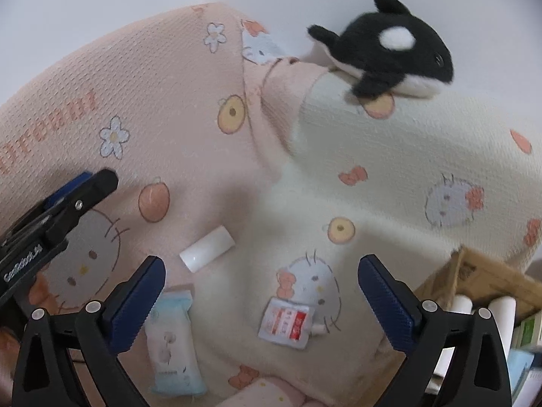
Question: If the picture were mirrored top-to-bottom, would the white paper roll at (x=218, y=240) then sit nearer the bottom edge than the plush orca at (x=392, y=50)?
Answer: no

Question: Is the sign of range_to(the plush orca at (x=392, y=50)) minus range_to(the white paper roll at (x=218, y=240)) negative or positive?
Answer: negative

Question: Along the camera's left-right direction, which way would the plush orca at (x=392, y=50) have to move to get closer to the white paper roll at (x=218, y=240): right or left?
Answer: left

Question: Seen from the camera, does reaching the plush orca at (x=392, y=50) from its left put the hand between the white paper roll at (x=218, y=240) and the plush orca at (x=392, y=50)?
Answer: yes

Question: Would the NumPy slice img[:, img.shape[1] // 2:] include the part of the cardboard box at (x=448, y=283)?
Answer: yes

